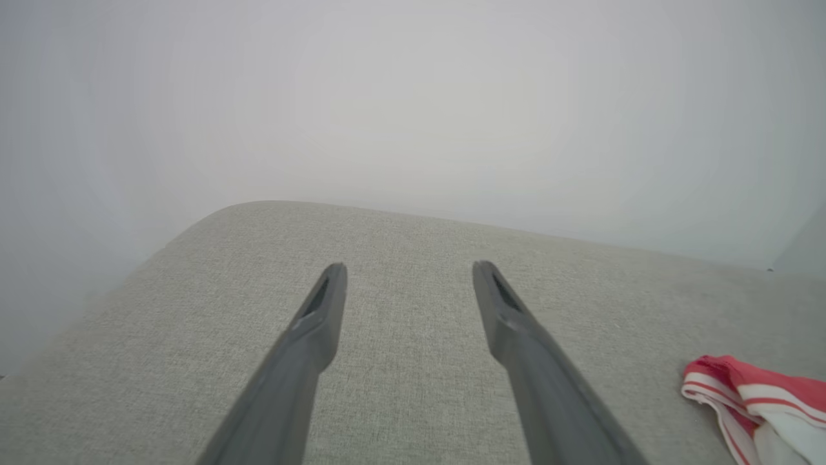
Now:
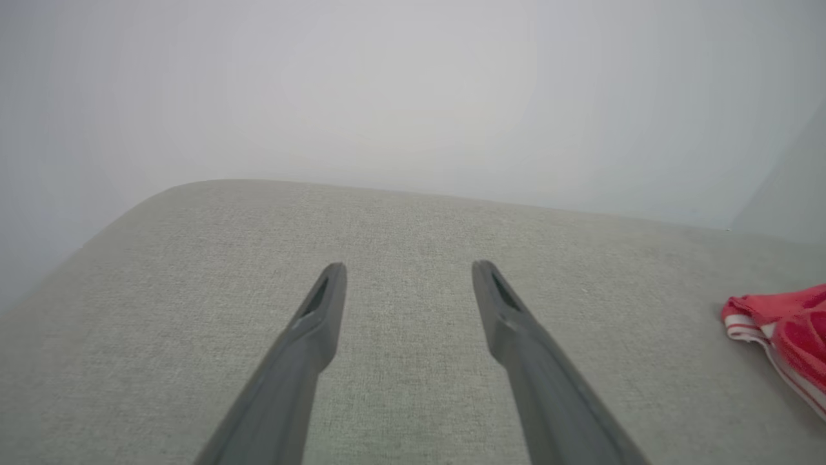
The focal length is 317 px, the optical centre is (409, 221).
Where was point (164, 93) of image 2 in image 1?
[227, 120]
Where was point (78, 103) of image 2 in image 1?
[150, 126]
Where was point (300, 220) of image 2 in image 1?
[346, 243]
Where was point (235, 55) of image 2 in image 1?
[292, 89]
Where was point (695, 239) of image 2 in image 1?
[733, 280]
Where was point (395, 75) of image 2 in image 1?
[435, 110]
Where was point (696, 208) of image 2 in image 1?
[736, 246]
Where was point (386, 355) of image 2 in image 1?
[427, 375]
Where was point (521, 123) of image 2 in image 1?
[555, 156]
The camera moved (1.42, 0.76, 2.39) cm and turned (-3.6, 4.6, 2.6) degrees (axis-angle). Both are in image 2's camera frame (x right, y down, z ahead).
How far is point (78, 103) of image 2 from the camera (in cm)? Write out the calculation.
Match in image 1: (150, 126)
Lens distortion: too large to triangulate
Depth ≈ 46.8 cm
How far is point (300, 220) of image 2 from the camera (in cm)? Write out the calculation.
Match in image 1: (346, 243)
Lens distortion: small
Corrected for the turn = (346, 243) rotated by (3.6, -4.6, -2.6) degrees = (320, 227)
Parallax in x = 320 - 300 = 20 px
Pixels from centre = 320 - 409 = -89 px
Depth = (focal length * move right - pixels from centre * move ahead) / parallax = (317 * 1.42 - (-89) * 2.39) / 20 = (450.14 - (-212.71)) / 20 = 662.85 / 20 = 33.1 cm
